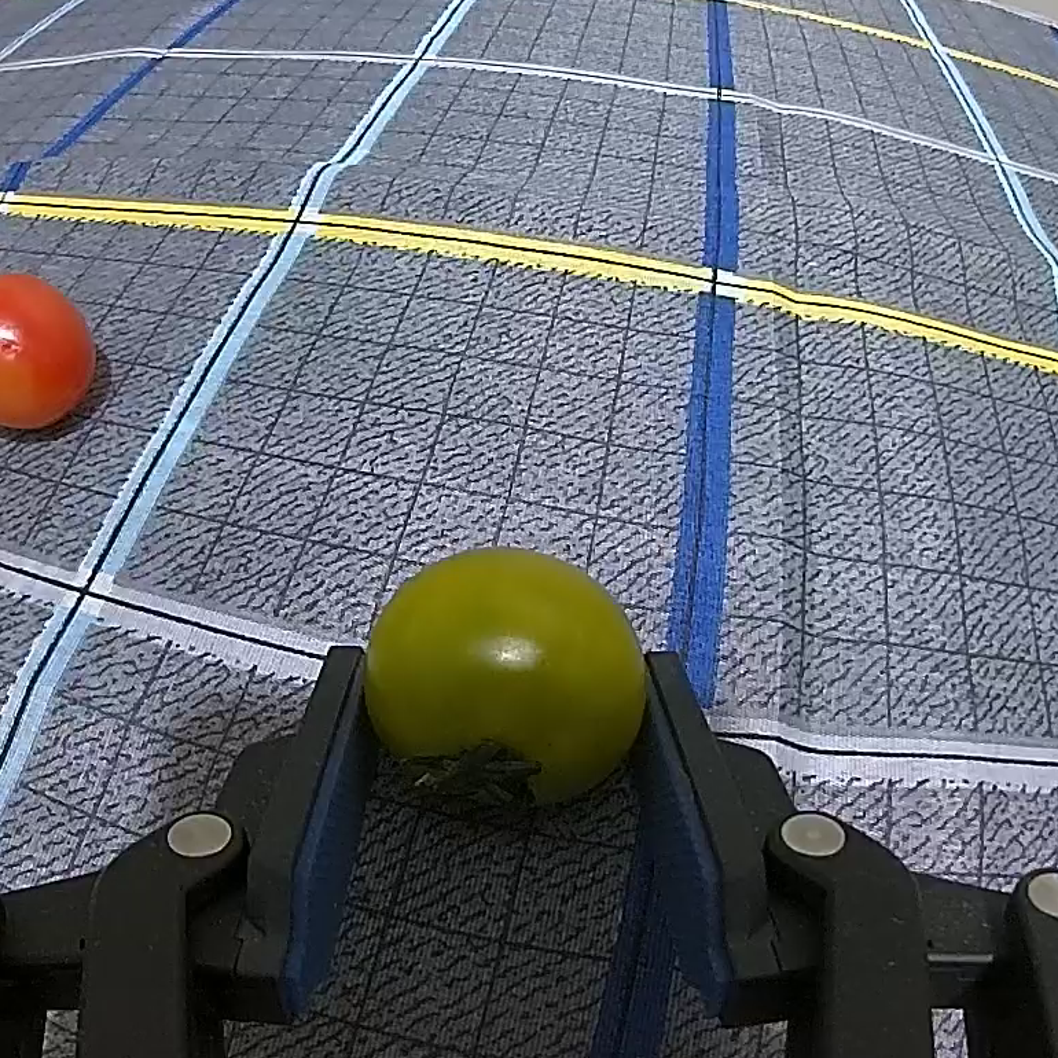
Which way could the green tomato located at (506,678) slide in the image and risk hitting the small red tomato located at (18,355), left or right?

left

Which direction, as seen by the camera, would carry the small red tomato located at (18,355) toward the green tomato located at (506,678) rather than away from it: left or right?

right

